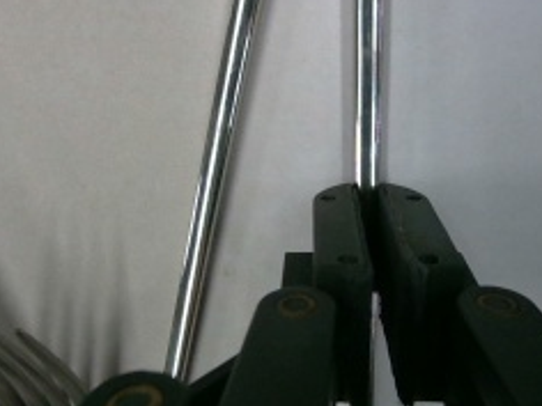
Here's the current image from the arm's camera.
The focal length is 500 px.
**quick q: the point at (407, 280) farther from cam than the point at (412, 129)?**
no

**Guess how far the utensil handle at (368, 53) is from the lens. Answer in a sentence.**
From the lens, the utensil handle at (368, 53) is about 10.3 cm away.

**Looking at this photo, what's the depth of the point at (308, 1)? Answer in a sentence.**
The image puts the point at (308, 1) at a depth of 10.4 cm.

